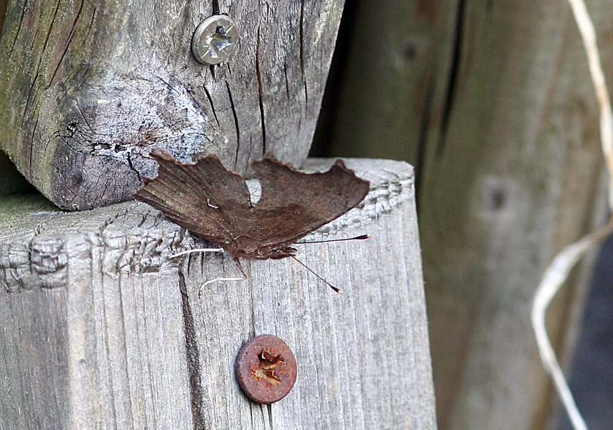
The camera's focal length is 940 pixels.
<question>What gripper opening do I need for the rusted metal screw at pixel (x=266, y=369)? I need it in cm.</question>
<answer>Roughly 1.1 cm.</answer>
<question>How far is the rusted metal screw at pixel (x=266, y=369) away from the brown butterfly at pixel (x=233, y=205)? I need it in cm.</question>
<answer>Roughly 2.7 cm.</answer>
